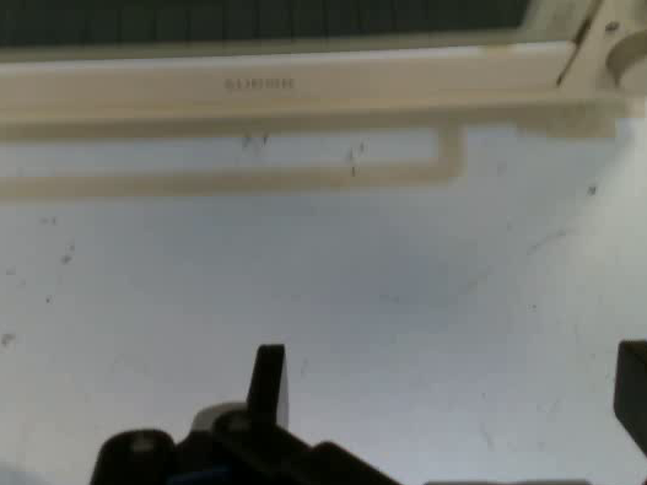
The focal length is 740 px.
The straight-line distance between the oven at <249, 15> and pixel <11, 384> is 26 cm.
From where the picture was taken, the oven at <249, 15> is about 42 cm away.
The nearer to the camera, of pixel <609, 393> and pixel <551, 129>, is pixel <609, 393>.
Relative to the camera, pixel <176, 343> sits at a depth of 45 cm.
